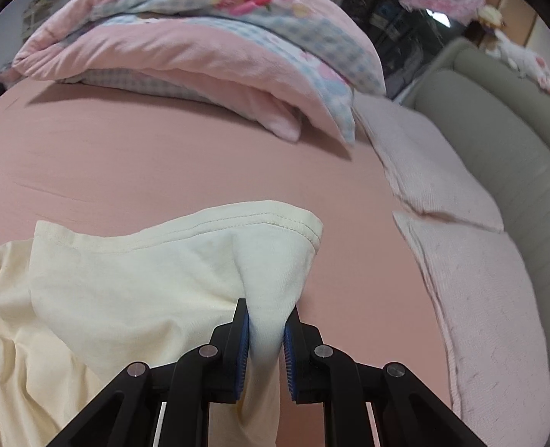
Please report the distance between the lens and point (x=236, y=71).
33.0 centimeters
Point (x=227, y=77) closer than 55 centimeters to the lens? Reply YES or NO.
YES
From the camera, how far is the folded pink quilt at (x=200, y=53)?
30.4 centimeters
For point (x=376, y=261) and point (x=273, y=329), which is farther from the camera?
point (x=376, y=261)
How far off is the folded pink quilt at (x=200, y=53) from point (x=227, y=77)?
6.6 centimeters
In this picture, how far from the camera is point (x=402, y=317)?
27.1 centimeters
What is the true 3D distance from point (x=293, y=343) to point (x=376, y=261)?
27.6 centimeters
